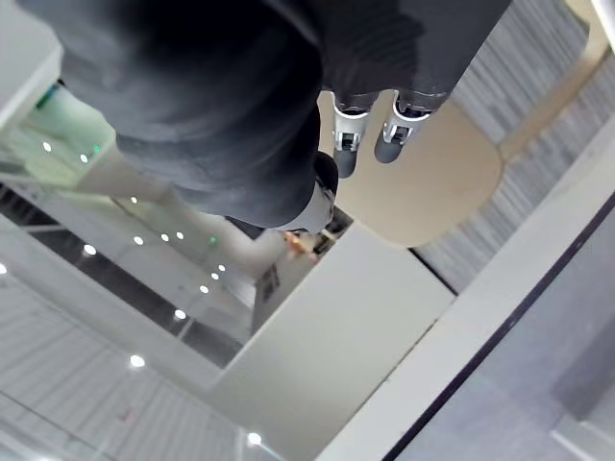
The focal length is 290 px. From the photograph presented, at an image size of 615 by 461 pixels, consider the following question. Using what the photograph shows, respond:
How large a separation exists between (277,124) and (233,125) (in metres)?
0.010

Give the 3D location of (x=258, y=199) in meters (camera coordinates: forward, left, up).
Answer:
(0.079, 0.012, 0.011)

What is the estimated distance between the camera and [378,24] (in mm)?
64

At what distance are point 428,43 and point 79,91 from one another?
0.077m

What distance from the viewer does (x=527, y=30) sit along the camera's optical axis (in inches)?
36.11

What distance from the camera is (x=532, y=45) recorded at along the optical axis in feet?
3.067

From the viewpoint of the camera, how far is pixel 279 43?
0.051 meters

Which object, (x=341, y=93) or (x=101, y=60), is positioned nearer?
(x=101, y=60)

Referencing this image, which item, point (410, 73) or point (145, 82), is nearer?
point (145, 82)

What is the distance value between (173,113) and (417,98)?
3.23 inches

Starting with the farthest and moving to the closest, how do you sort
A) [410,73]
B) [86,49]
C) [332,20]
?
[410,73]
[332,20]
[86,49]

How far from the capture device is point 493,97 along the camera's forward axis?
1095 millimetres

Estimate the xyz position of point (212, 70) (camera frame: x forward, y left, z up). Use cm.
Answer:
(4.5, 1.4, 2.7)

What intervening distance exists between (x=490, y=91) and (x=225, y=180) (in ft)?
4.497

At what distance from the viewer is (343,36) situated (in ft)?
0.218

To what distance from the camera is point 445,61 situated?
79 mm

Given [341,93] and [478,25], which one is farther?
[341,93]

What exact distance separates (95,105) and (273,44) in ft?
0.111

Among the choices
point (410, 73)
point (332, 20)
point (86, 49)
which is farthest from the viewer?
point (410, 73)

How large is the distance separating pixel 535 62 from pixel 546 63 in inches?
1.23

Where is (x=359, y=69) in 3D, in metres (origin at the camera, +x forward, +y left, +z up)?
(0.080, -0.016, 0.048)

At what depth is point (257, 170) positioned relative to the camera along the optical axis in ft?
0.223

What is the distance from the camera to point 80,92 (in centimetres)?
5.0
